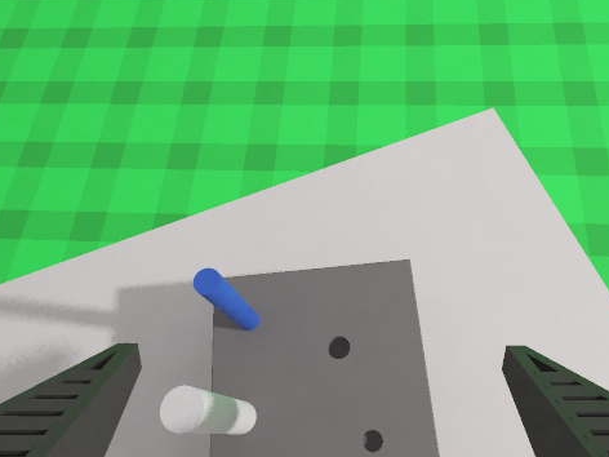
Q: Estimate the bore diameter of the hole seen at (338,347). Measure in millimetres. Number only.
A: 9
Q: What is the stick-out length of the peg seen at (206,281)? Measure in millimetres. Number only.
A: 52
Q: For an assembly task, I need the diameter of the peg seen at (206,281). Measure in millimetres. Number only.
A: 8
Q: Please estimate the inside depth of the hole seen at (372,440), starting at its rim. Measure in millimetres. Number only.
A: 4
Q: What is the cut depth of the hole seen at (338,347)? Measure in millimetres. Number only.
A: 6
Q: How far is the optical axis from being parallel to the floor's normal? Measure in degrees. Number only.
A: 25
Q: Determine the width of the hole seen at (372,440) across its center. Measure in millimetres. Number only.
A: 7
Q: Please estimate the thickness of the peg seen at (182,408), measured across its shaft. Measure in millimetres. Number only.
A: 11
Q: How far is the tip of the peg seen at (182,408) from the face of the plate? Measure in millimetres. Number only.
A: 59
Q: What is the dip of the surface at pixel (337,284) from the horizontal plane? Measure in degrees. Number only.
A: 0
